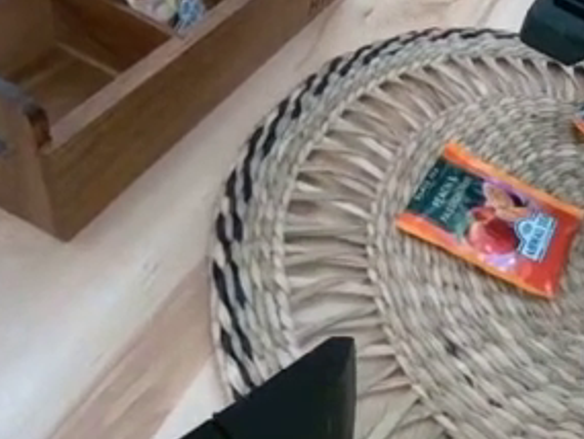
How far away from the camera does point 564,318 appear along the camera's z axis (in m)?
0.270

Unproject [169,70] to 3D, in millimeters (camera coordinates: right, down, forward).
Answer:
(-46, -57, 272)

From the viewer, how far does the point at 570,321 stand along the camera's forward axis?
0.886 feet

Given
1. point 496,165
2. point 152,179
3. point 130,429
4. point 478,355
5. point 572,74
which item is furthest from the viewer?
point 572,74

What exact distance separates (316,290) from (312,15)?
18.0cm

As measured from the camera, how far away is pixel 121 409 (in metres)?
0.229

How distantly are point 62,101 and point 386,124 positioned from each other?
0.146m

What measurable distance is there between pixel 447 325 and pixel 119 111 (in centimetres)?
14.9

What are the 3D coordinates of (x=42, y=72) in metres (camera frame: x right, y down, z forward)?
(-0.104, -0.062, 0.309)

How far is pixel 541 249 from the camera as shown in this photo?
28.7 centimetres

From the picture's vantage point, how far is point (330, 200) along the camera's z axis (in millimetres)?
297

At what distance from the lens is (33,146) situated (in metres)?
0.233

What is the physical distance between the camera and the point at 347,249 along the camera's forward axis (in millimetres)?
282

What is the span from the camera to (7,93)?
0.225 m

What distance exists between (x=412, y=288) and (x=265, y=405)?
0.200m

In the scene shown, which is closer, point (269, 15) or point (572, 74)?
point (269, 15)

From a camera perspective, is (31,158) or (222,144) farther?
(222,144)

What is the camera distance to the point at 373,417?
9.28 inches

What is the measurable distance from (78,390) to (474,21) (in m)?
0.312

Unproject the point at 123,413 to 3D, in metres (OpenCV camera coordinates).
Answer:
(-0.054, 0.064, 0.229)

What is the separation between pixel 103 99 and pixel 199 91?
0.188 feet

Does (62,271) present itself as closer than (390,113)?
Yes

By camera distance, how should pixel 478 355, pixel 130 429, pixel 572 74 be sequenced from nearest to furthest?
1. pixel 130 429
2. pixel 478 355
3. pixel 572 74
